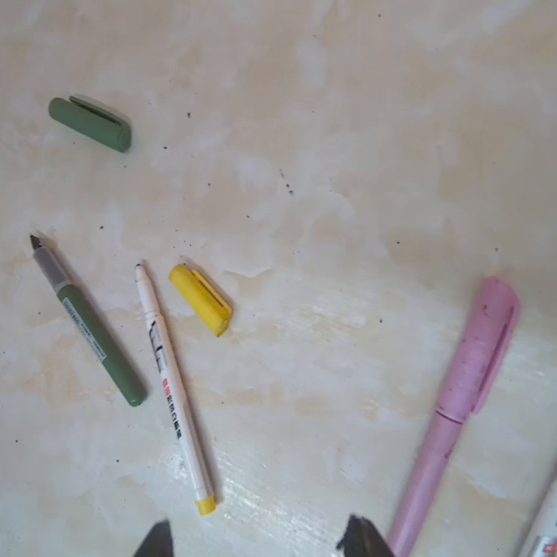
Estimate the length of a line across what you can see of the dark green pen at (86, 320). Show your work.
Real span ≈ 12.3 cm
Endpoints: (31, 236), (141, 402)
Span in the image = √((141 - 31)² + (402 - 236)²) = 199 px
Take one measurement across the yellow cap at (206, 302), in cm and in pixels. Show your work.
Real span ≈ 4.2 cm
Endpoints: (175, 266), (227, 325)
Span in the image = √((227 - 175)² + (325 - 266)²) = 79 px
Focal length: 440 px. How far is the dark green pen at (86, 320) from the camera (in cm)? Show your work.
Depth = focal length · real span / span in the image = 440 · 12.3 / 199 = 27.2 cm
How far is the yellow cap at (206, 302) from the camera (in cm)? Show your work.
Depth = focal length · real span / span in the image = 440 · 4.2 / 79 = 23.4 cm
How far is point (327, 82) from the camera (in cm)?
21.9
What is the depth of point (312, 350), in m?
0.22
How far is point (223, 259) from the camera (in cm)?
23.6
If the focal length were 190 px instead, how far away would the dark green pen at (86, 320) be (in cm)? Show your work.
Depth = focal length · real span / span in the image = 190 · 12.3 / 199 = 11.7 cm
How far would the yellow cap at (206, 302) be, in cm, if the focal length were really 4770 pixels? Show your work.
Depth = focal length · real span / span in the image = 4770 · 4.2 / 79 = 253.6 cm
